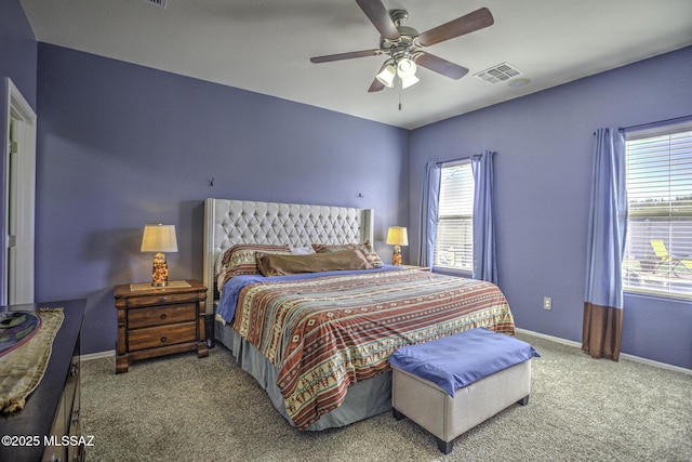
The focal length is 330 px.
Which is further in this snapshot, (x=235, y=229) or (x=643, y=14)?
(x=235, y=229)

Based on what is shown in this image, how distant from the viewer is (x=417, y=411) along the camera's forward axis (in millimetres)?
2004

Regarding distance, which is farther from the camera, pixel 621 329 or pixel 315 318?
pixel 621 329

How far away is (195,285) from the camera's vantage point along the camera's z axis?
3.34 metres

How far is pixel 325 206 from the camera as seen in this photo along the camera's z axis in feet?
15.2

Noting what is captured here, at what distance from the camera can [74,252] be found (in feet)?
10.2

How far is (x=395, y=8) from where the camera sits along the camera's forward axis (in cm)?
250

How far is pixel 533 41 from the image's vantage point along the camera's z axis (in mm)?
2928

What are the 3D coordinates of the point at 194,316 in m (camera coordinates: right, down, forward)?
(-1.46, 0.82, 3.19)

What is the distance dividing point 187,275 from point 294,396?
234 cm

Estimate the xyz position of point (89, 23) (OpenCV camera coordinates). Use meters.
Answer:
(-2.10, -1.70, 2.72)

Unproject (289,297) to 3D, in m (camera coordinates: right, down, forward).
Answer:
(-0.41, 0.48, 2.40)

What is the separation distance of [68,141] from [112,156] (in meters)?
0.35

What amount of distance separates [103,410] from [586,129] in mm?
5010

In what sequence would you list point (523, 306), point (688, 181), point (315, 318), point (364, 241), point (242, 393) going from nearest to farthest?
point (315, 318) < point (242, 393) < point (688, 181) < point (523, 306) < point (364, 241)

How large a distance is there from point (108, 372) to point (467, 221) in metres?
4.50

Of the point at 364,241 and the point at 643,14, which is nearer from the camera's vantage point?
the point at 643,14

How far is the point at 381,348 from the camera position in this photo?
217cm

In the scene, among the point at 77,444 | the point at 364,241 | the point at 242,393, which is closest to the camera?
the point at 77,444

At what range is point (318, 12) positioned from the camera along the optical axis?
2568mm

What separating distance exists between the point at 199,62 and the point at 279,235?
2.02 meters

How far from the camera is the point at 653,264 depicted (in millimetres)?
3195

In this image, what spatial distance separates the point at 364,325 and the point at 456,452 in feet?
2.82
